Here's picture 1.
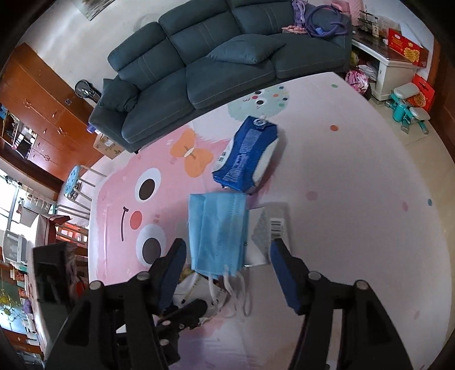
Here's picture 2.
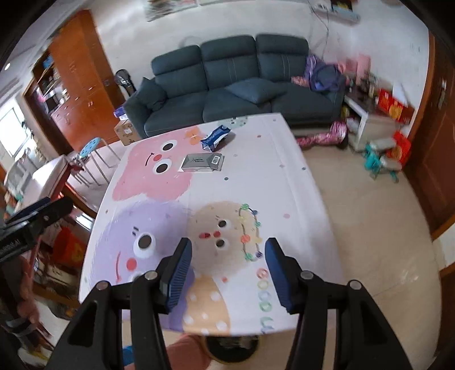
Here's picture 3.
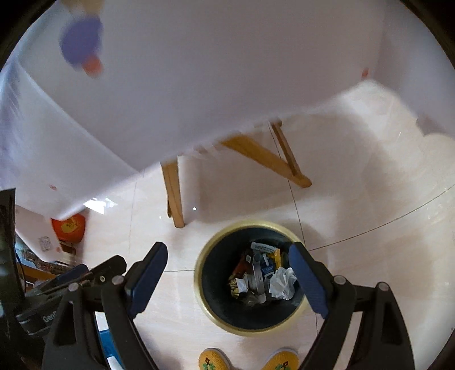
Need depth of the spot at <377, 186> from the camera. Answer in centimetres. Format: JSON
{"answer_cm": 36.8}
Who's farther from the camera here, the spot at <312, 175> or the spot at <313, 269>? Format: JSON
{"answer": "spot at <312, 175>"}
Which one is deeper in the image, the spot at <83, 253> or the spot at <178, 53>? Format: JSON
{"answer": "spot at <83, 253>"}
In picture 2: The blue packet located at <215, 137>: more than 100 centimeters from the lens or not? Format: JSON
{"answer": false}
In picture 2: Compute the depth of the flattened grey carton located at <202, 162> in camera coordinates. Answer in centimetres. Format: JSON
{"answer_cm": 45.5}
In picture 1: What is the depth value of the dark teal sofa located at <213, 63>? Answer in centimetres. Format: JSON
{"answer_cm": 91.8}
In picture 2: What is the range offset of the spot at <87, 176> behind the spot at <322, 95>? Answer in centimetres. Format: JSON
{"answer_cm": 57.3}
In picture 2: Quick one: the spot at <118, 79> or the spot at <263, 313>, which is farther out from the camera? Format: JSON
{"answer": "spot at <118, 79>"}
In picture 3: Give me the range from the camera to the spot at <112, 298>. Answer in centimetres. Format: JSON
{"answer_cm": 5.6}
